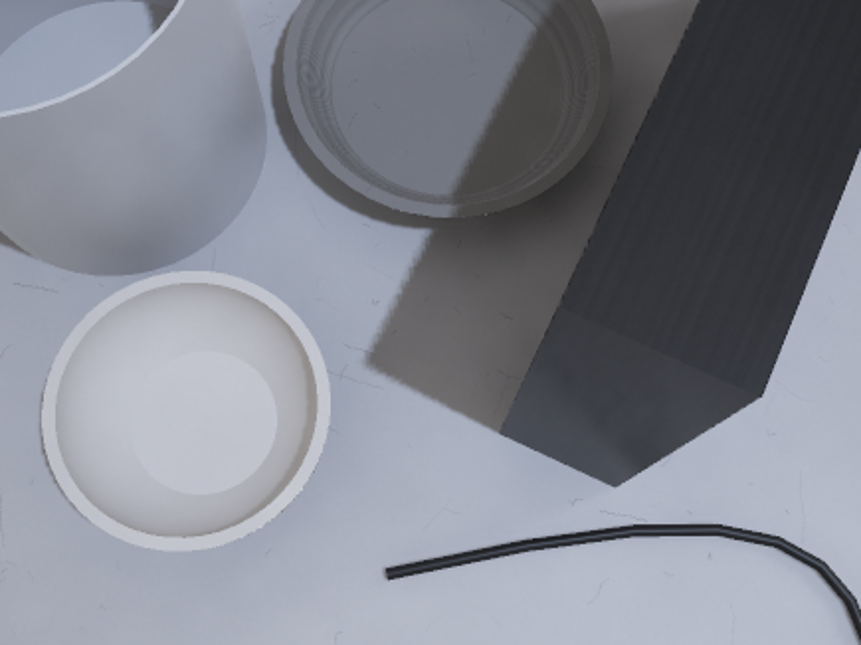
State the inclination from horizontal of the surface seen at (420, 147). 0°
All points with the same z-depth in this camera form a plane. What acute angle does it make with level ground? 17°
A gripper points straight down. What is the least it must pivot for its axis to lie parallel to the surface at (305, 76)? 31°
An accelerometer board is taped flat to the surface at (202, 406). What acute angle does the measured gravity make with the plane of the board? 90°
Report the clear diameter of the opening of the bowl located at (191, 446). 8 centimetres
